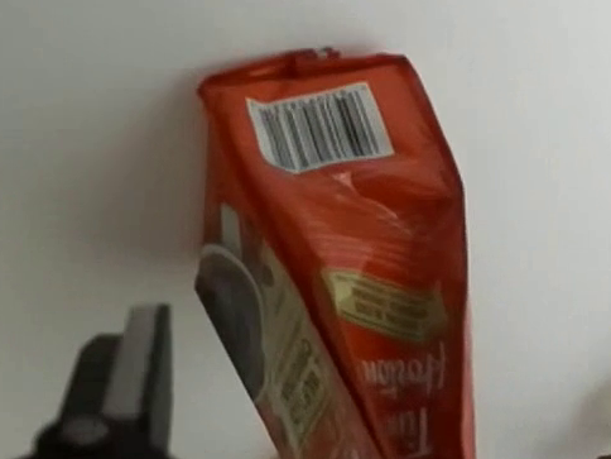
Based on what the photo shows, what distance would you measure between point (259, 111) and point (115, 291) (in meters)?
0.111

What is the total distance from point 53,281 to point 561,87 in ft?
0.631

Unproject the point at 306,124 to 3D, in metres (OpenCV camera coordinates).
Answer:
(0.000, -0.030, 0.262)

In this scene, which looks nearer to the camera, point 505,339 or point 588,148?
point 588,148

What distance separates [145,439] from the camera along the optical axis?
0.377 ft

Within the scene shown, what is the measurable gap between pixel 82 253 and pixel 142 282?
0.026 metres

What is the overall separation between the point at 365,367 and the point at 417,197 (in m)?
0.051

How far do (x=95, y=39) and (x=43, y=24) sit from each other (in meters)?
0.016

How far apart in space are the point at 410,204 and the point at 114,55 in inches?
4.12

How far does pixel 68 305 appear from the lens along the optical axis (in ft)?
1.112

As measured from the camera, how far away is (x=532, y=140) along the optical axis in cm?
34.2

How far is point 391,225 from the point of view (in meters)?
0.241

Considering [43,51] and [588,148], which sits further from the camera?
[588,148]

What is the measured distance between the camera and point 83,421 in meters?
0.116

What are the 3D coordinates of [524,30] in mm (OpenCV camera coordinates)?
(71, -65, 311)

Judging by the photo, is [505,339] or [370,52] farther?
[505,339]

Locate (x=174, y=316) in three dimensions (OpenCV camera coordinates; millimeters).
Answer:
(-51, 34, 357)

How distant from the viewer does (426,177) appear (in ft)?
0.821

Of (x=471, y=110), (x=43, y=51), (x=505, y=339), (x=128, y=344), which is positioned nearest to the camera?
(x=128, y=344)

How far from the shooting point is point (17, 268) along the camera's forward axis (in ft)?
1.057

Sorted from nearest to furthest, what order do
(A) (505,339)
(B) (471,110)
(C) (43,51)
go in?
1. (C) (43,51)
2. (B) (471,110)
3. (A) (505,339)

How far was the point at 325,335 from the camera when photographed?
22.3 centimetres

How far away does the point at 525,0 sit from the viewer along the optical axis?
30.4cm
